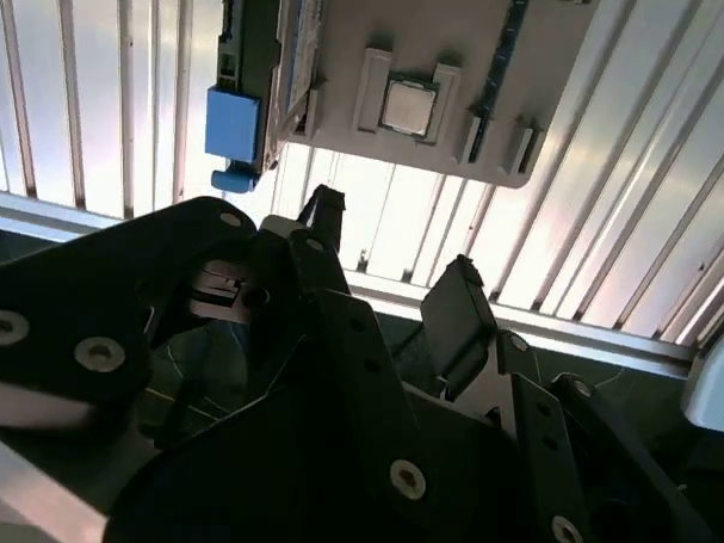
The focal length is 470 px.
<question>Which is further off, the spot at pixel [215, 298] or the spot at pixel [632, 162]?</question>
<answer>spot at pixel [632, 162]</answer>
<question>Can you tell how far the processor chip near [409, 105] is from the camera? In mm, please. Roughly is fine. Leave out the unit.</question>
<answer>320</answer>
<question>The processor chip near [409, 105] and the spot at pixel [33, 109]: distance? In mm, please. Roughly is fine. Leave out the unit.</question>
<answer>280</answer>
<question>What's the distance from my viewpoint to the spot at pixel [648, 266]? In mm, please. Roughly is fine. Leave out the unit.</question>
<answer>396</answer>
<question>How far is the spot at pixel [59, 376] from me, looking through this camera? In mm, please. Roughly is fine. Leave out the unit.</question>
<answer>62</answer>
